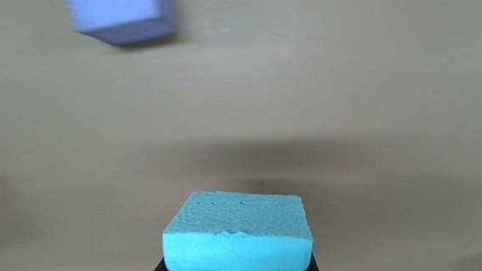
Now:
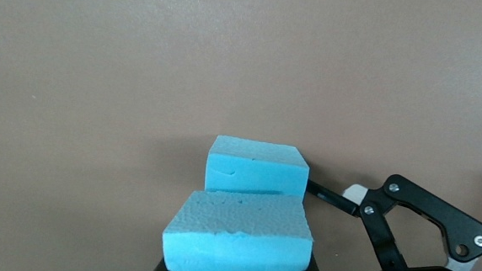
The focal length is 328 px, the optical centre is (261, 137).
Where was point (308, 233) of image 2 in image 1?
moved
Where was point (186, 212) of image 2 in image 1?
moved
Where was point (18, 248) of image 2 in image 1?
out of view
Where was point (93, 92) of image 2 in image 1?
[411, 241]
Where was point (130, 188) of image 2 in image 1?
out of view
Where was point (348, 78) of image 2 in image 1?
out of view
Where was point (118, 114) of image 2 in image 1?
[430, 251]
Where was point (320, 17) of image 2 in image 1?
out of view
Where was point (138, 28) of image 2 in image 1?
[436, 190]
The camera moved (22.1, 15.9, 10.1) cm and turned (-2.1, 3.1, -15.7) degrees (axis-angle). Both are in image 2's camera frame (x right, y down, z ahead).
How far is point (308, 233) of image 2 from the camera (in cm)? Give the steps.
Match in image 1: it moved, so can't triangulate
Estimated depth ~ 12.9 cm
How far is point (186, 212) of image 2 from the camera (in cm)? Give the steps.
Match in image 1: it moved, so can't triangulate
Estimated depth ~ 14.1 cm
